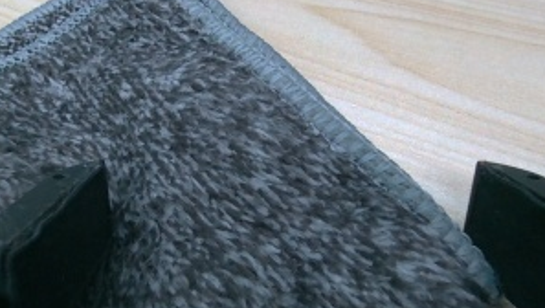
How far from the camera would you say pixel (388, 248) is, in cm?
7.9

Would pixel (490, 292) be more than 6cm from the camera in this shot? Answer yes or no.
Yes

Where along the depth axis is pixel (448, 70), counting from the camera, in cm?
12.8

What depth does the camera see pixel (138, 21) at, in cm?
11.3

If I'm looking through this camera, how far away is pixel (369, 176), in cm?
8.7

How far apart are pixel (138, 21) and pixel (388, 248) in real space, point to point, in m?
0.090

